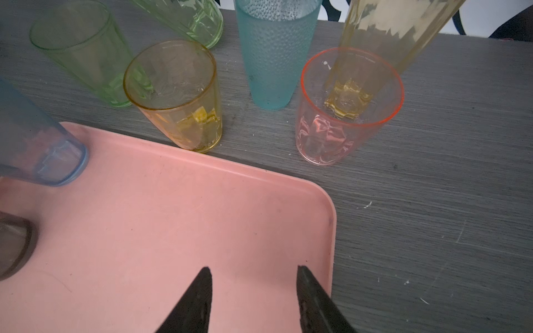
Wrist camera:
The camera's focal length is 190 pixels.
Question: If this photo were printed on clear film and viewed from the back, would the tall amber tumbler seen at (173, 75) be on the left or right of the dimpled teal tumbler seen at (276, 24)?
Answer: right

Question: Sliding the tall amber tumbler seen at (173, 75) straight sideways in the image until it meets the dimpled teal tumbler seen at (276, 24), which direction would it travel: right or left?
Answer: right

